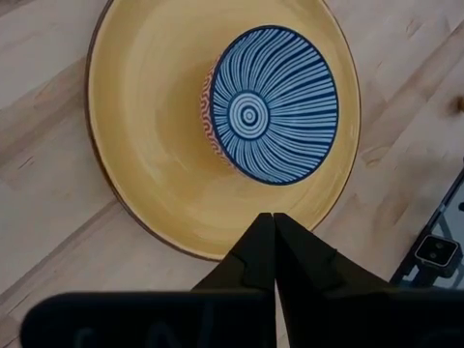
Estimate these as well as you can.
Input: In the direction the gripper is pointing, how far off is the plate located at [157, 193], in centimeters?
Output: 13.4
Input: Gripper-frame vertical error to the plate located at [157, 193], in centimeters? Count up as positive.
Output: -4.3
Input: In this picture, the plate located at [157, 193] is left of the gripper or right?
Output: left
